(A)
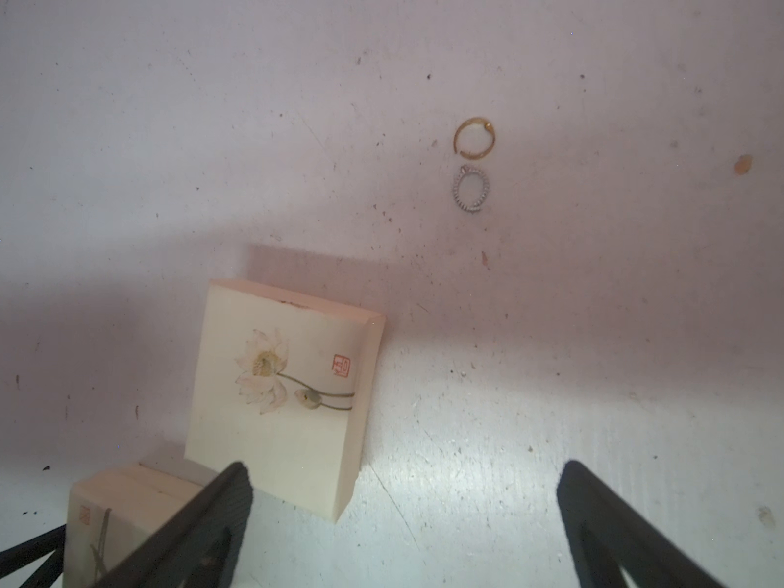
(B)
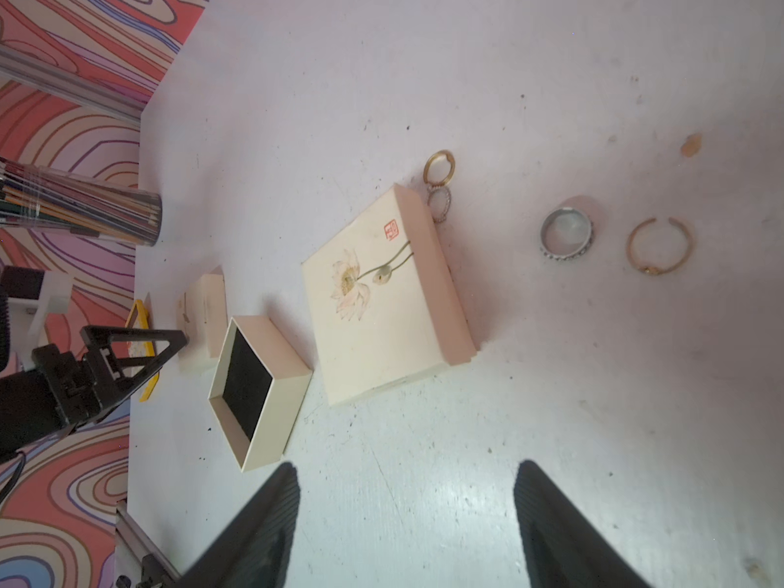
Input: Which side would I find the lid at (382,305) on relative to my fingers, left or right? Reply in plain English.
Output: I'd say left.
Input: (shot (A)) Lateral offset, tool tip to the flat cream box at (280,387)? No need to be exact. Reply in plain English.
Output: 6 cm to the left.
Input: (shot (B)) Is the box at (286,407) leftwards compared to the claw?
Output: yes
